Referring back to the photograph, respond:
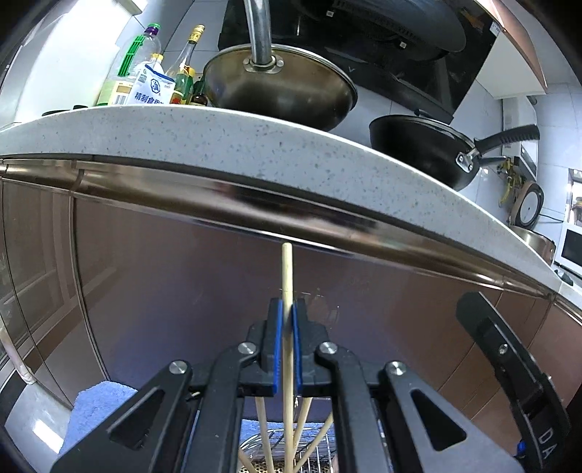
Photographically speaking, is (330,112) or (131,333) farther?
(330,112)

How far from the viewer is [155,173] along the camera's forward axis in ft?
0.455

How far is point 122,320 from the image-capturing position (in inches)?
6.68

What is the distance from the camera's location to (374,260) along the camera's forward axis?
17.5 centimetres

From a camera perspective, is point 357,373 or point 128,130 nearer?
point 357,373

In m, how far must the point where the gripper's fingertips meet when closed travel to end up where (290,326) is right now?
0.022

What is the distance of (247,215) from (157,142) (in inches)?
3.46

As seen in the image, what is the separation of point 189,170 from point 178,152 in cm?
1.5

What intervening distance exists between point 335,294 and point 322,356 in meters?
0.112

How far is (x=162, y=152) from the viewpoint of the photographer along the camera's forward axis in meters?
0.130

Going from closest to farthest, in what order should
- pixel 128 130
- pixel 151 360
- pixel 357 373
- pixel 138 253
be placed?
1. pixel 357 373
2. pixel 128 130
3. pixel 138 253
4. pixel 151 360

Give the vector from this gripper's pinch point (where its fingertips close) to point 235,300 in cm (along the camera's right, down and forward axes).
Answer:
(-4.2, 0.9, 3.9)

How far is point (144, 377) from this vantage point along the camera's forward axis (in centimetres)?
19.9

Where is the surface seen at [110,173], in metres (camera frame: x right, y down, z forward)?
(-0.147, -0.059, 0.133)

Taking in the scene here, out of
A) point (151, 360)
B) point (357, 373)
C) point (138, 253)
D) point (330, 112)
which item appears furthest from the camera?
point (330, 112)

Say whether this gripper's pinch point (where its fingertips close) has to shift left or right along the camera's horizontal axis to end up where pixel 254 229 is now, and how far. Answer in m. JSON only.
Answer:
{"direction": "left", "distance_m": 0.024}

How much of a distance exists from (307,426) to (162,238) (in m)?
0.301

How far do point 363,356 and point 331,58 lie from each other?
30.53 inches

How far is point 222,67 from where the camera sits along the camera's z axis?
0.277m

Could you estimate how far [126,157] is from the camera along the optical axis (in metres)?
0.129

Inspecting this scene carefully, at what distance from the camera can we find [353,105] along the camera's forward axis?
0.373 meters

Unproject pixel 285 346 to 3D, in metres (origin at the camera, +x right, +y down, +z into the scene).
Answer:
(-0.001, 0.052, 0.107)

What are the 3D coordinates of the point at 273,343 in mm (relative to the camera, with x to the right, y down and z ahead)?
(-6, 38, 80)

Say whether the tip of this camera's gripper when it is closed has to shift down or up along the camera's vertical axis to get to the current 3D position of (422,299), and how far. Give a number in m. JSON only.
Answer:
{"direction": "down", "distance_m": 0.021}

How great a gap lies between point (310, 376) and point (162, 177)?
15.6cm

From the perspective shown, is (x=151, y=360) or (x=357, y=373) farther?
(x=151, y=360)

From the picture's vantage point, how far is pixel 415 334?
7.97 inches
